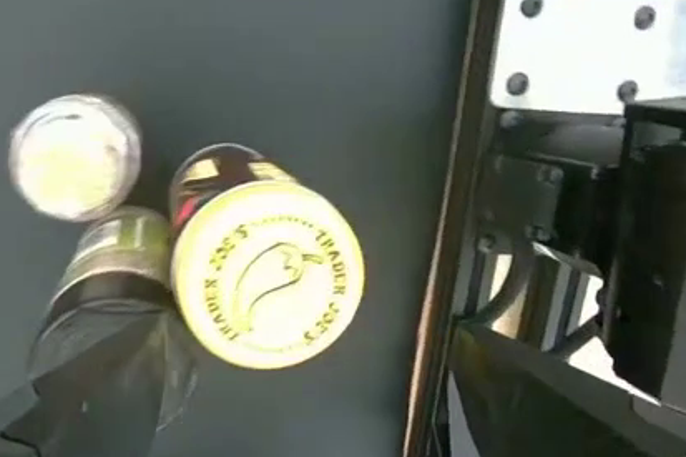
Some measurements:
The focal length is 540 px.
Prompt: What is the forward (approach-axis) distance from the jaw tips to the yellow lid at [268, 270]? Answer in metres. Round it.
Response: 0.03 metres

